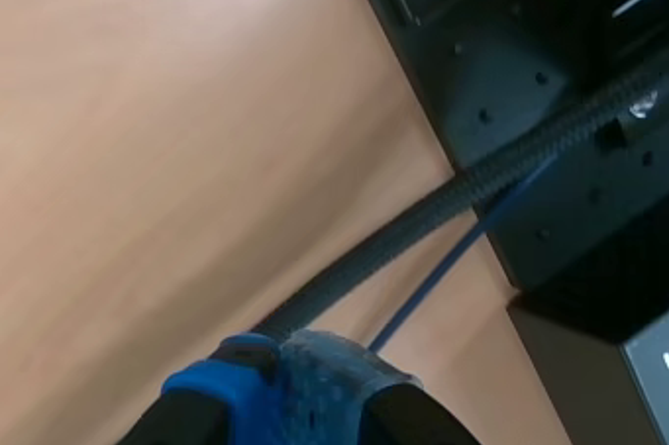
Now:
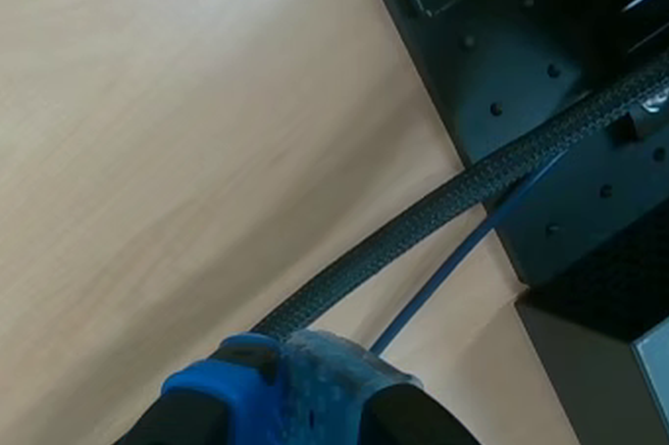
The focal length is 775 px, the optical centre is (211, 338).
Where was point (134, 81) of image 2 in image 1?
[127, 90]
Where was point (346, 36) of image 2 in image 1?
[336, 44]
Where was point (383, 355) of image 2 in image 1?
[381, 355]
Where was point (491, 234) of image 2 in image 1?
[482, 238]
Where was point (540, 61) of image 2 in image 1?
[528, 68]
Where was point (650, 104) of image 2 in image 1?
[637, 110]
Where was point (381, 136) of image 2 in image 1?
[372, 143]
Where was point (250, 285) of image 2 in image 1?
[243, 290]
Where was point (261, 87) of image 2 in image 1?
[253, 95]
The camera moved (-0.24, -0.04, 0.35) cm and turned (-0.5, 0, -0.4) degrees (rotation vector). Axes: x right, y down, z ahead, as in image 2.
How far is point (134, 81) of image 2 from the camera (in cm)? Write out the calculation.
Same point in image 1: (127, 90)
Lens distortion: small
With the camera's turn undone = (127, 90) rotated by (0.5, 0, 0.4) degrees = (129, 82)
Shift in x = 129 - 134 = -5 px, too small to triangulate
Depth by eye ≈ 29.5 cm
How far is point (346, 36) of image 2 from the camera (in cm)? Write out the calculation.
Same point in image 1: (336, 44)
Lens distortion: small
With the camera's turn undone = (336, 44) rotated by (0.5, 0, 0.4) degrees = (338, 37)
Shift in x = 338 - 346 = -8 px, too small to triangulate
Depth by eye ≈ 30.9 cm
